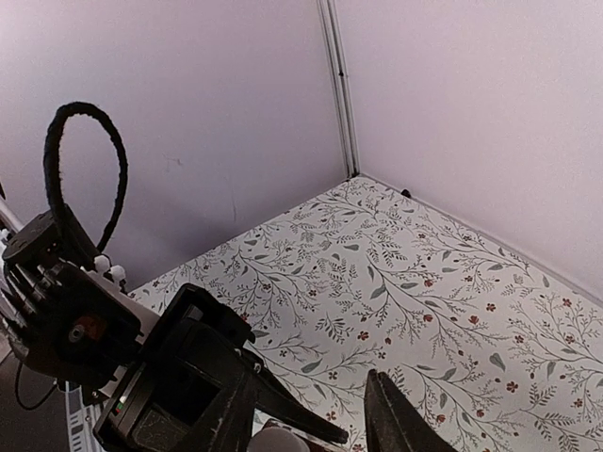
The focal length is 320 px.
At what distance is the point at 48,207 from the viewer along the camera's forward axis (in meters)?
0.52

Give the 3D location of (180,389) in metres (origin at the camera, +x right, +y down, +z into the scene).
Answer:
(-0.057, 0.077, 0.128)

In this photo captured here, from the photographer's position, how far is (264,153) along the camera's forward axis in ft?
2.50

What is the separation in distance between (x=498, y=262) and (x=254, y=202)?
57.5cm

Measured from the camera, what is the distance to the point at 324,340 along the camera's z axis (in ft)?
1.54

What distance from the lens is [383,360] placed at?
1.376 ft

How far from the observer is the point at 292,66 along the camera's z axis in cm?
70.1

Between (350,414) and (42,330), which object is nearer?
(42,330)

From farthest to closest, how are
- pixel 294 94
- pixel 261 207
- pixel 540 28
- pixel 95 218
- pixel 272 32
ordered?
1. pixel 261 207
2. pixel 294 94
3. pixel 272 32
4. pixel 95 218
5. pixel 540 28

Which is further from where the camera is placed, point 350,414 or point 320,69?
point 320,69

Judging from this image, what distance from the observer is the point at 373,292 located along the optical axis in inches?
20.76

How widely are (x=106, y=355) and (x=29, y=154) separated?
2.048 feet

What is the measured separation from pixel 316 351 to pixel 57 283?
430mm

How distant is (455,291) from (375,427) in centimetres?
47.0

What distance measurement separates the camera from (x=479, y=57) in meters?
0.44

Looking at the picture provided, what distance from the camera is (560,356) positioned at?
33.4 centimetres

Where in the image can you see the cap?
(280, 441)

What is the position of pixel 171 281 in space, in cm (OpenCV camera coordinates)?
(-28.6, 12.4, 65.2)
